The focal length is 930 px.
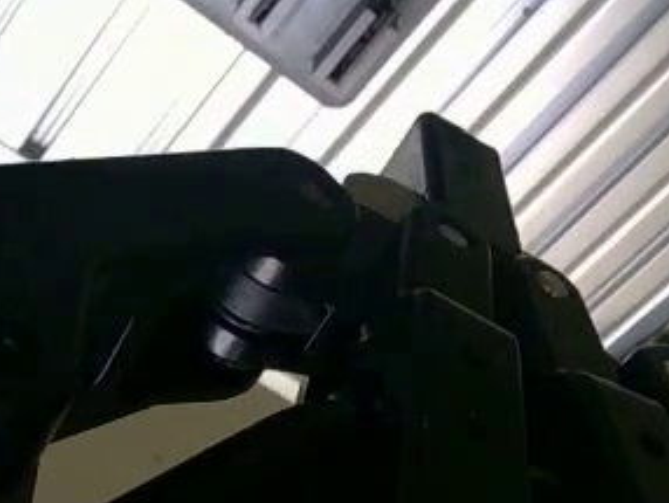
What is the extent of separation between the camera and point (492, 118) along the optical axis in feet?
1.243

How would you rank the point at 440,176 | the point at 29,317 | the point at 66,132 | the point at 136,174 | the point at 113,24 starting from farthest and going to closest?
1. the point at 66,132
2. the point at 113,24
3. the point at 440,176
4. the point at 136,174
5. the point at 29,317

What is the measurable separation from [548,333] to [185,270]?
44mm

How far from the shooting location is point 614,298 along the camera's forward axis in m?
0.421

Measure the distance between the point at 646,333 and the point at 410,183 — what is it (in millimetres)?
320

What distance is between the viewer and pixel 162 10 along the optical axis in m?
0.364

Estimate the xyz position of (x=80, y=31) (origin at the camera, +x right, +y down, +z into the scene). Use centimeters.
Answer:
(-10.0, -8.7, 37.0)

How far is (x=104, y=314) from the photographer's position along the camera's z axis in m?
0.094

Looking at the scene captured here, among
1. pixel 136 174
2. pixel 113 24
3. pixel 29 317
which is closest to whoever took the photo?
pixel 29 317

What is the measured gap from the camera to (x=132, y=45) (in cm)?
37.2

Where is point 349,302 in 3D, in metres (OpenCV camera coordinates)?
(0.002, 0.006, 0.112)

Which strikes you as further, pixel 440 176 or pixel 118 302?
pixel 440 176

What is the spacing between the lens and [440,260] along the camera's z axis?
0.370 feet

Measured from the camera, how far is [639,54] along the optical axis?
1.182 feet

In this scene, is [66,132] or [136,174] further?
[66,132]

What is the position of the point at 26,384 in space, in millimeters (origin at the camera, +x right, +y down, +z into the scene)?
(-24, 10, 74)

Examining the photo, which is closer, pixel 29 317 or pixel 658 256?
pixel 29 317

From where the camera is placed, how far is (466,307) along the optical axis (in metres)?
0.105

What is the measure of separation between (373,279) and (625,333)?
1.132ft

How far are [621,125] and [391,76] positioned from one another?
98mm

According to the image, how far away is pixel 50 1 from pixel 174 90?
58 mm

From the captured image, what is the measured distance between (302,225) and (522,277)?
0.109 ft

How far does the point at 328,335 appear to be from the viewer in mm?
111
